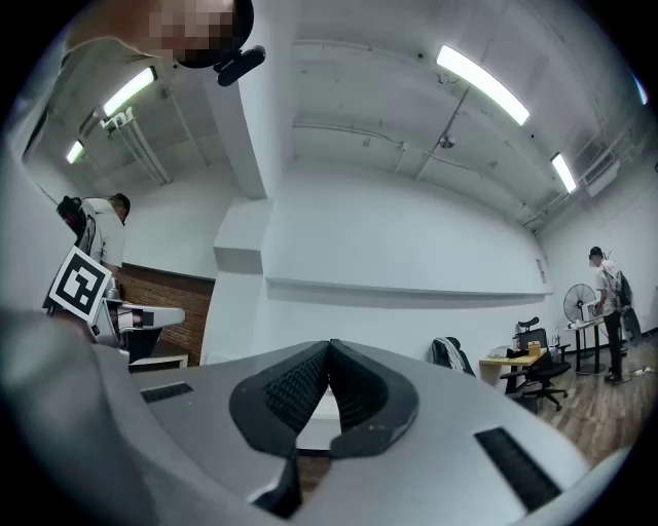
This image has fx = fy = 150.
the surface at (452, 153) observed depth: 1.50 m.
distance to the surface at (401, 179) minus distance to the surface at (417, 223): 0.30 m.
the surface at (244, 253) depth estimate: 1.05 m.
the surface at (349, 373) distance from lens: 0.08 m.
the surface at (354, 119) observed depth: 1.41 m.
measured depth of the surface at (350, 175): 1.72 m.
